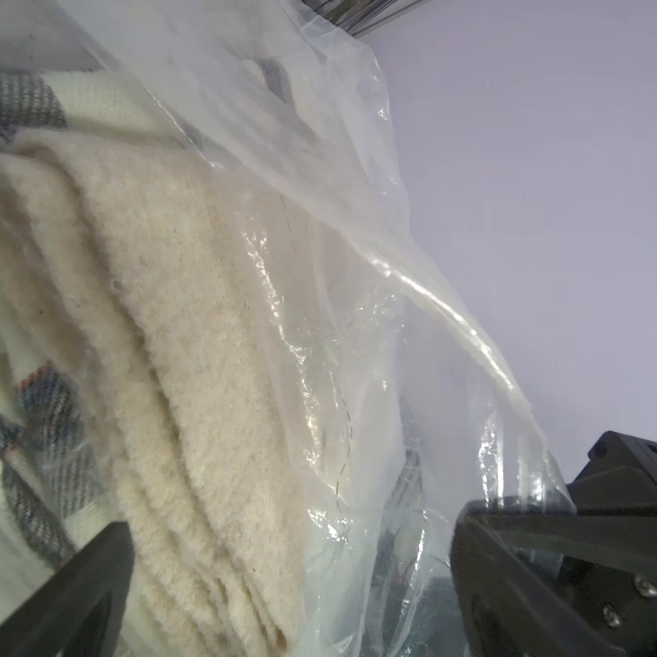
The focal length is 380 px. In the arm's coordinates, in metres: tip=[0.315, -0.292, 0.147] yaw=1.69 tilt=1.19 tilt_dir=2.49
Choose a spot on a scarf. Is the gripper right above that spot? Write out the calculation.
Scarf: pixel (187, 376)
Where the gripper would land: (79, 507)
Error right in the picture ~ 0.018 m
Error up in the picture ~ 0.046 m
Picture right, in the arm's axes = (cos(yaw), sin(yaw)) = (cos(1.69), sin(1.69)) = (-0.119, 0.993)
Picture up, in the arm's axes = (-sin(yaw), cos(yaw)) = (-0.993, -0.119)
Move = error right * picture right + error up * picture up = 0.018 * (-0.119, 0.993) + 0.046 * (-0.993, -0.119) = (-0.048, 0.012) m
Target = tip + move = (0.315, -0.292) + (-0.048, 0.012) = (0.267, -0.280) m
Length of the move = sqrt((-0.048)**2 + 0.012**2) = 0.049 m
Lined up (within 0.02 m)? 0.049 >= 0.02, so no
